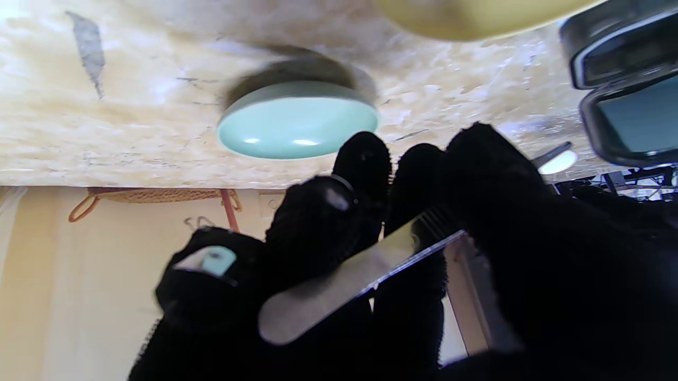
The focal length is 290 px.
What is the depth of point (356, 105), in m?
0.161
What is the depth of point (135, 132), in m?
0.201
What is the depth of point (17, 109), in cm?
15.6
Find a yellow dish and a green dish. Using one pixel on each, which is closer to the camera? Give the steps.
Yellow dish: at (457, 20), depth ≈ 9.9 cm
Green dish: at (293, 120), depth ≈ 18.4 cm
Depths: 9.9 < 18.4
Closer to the camera: yellow dish
